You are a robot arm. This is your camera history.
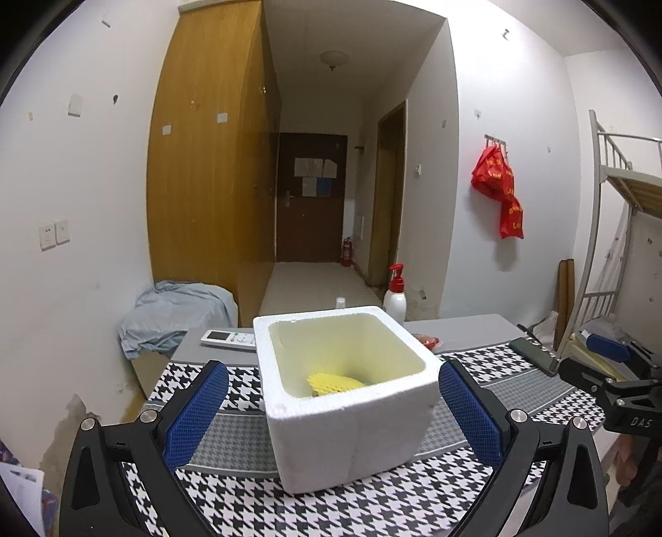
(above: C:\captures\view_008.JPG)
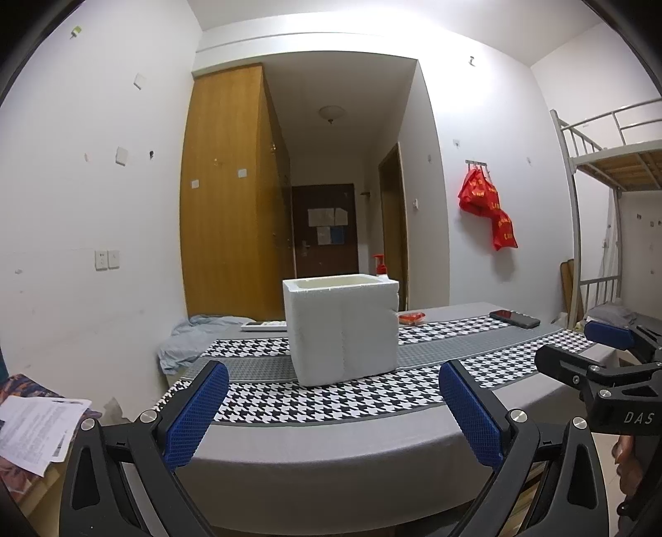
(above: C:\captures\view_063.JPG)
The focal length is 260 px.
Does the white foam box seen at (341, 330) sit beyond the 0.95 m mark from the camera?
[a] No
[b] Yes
[a]

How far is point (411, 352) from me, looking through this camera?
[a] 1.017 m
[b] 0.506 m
[b]

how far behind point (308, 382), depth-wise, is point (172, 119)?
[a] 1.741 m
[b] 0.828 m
[b]

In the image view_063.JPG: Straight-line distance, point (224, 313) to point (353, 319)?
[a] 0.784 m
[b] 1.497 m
[b]

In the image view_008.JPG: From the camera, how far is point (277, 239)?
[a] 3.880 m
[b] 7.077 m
[a]

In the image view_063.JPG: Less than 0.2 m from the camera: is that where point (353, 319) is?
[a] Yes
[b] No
[b]

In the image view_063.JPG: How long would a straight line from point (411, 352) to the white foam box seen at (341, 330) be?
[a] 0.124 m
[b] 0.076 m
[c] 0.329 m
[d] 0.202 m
[d]

